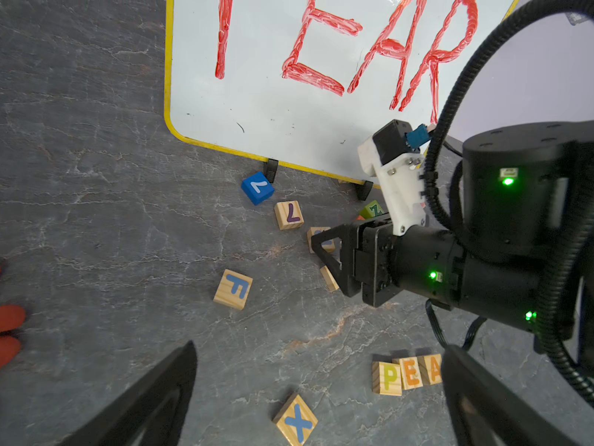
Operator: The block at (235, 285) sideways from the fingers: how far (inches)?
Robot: left: 3.1 in
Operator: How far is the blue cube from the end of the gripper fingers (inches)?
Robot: 9.7 in
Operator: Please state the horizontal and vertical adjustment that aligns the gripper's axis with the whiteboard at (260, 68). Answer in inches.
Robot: left: 2.2 in, up: 4.0 in
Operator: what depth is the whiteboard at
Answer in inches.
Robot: 10.7 in
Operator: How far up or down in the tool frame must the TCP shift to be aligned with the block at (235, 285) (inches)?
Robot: down: 3.3 in
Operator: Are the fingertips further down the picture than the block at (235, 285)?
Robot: yes
